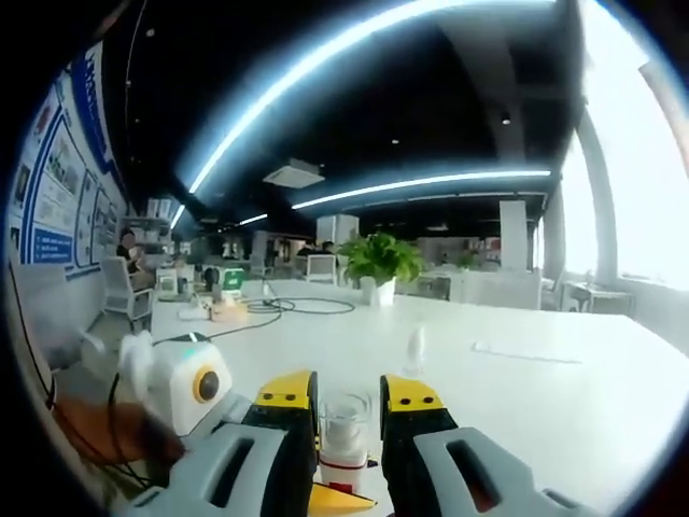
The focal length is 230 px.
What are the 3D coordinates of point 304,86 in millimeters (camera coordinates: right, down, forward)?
(-525, -1896, 1826)

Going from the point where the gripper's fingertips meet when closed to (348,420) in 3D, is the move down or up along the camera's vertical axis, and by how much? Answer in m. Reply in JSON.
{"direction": "down", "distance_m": 0.019}

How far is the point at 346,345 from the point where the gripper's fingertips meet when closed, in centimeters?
40.9

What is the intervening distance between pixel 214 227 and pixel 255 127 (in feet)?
10.674

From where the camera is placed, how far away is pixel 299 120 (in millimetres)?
2398

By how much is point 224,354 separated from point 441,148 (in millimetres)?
3377

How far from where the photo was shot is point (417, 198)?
4556 mm

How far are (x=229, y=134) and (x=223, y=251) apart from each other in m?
3.190

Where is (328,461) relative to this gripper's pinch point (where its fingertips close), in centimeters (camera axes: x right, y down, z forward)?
(-2.5, 5.3, -3.6)

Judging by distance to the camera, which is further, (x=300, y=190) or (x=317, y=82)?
(x=300, y=190)

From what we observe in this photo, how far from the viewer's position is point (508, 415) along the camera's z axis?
0.670 ft

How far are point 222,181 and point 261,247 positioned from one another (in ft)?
5.763

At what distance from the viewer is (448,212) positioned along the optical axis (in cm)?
469.8

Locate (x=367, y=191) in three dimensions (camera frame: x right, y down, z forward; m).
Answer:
(0.268, -1.448, 4.256)

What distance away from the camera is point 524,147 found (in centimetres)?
221.8

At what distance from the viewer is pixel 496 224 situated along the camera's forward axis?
4365 millimetres

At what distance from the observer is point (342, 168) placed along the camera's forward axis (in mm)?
3648

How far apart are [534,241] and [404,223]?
10.115ft

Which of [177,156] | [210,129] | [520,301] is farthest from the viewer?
[177,156]

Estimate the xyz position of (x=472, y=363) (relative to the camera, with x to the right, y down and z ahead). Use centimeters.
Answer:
(23.9, 19.7, 38.8)

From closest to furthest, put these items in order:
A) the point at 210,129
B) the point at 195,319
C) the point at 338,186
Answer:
the point at 195,319 < the point at 210,129 < the point at 338,186

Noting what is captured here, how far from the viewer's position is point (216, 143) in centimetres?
261.5

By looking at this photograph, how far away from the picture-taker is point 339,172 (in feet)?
12.418

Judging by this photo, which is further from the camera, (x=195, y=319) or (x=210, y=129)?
(x=210, y=129)

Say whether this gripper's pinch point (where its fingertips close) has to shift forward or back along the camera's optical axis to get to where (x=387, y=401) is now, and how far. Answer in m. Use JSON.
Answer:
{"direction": "back", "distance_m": 0.048}

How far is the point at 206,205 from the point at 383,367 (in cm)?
580.8

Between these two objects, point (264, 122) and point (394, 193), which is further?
point (394, 193)
